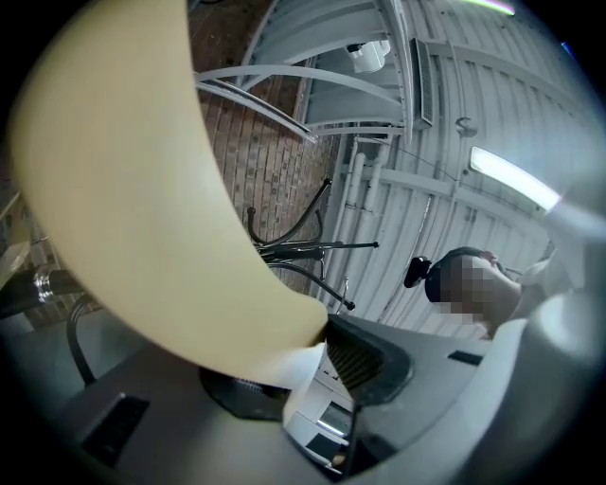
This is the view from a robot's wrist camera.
What depth would a depth sensor at the camera report for point (394, 206)? About 1.4 m
the depth at point (360, 298)? About 1.8 m
depth check: point (324, 139) beyond point (332, 253)? Yes or no? No
Which is farther away in this picture, point (343, 156) or point (294, 112)? Point (343, 156)
Need depth of point (408, 293) from the camera. About 1.4 m
Tell me the distance between point (324, 139) and point (408, 293). About 1.9 m
Taking depth into account, what's the distance between point (360, 298) and point (294, 112)? About 2.1 m
